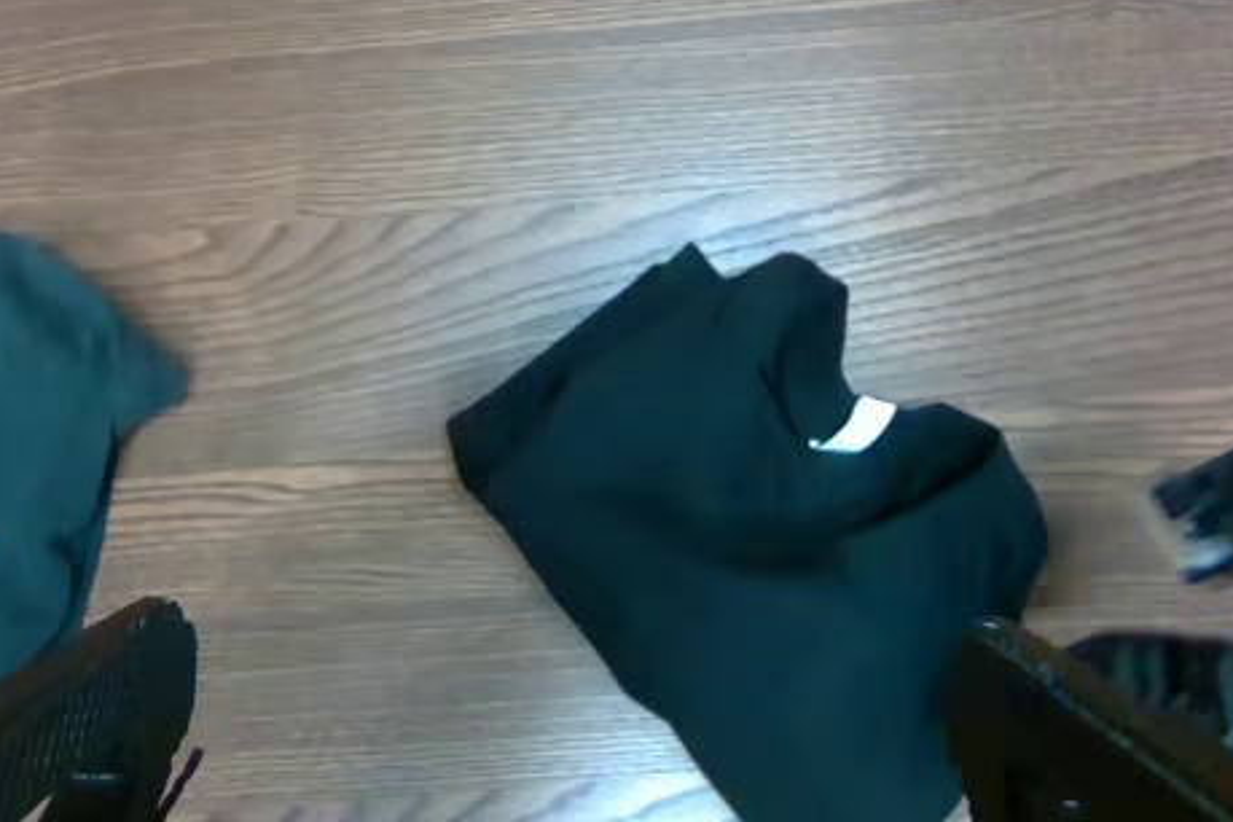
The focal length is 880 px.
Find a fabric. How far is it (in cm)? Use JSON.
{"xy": [769, 565], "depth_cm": 40.4}
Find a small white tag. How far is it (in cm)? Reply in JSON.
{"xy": [871, 417], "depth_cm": 43.0}
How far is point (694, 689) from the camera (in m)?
0.401
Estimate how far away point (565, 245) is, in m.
0.443
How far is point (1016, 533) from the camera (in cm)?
41.2
